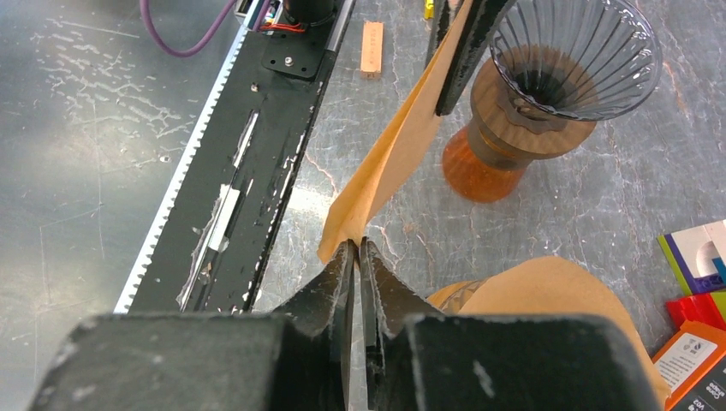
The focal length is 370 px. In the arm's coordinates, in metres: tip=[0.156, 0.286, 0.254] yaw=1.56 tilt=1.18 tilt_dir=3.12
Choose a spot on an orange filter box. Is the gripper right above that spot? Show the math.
Orange filter box: at (689, 361)
Going straight down, the gripper lands at: (354, 292)
Gap right in the picture ≈ 0.286 m
Gap up in the picture ≈ -0.063 m
Picture right, in the arm's axes = (cos(yaw), sin(yaw)) = (cos(1.56), sin(1.56)) = (0.011, 1.000)
Picture up, in the arm's axes = (-sin(yaw), cos(yaw)) = (-1.000, 0.011)
Move = gap right · picture right + gap up · picture up = 0.286 · (0.011, 1.000) + (-0.063) · (-1.000, 0.011) = (0.066, 0.285) m
Target = tip + move = (0.156, 0.286) + (0.066, 0.285) = (0.222, 0.571) m
Distance to move = √(0.066² + 0.285²) = 0.293 m
Lined up (within 0.02 m)? 0.293 ≥ 0.02, so no
